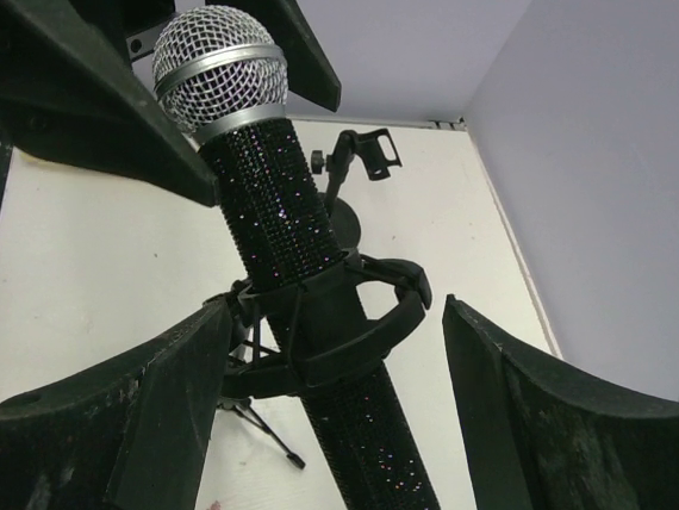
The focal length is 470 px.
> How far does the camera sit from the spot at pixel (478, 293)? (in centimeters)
68.1
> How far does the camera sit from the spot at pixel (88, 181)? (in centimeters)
61.8
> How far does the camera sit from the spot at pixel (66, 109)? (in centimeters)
15.5
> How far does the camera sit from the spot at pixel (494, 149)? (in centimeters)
80.4
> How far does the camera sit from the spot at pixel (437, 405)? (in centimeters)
58.2
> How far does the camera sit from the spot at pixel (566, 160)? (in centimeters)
64.7
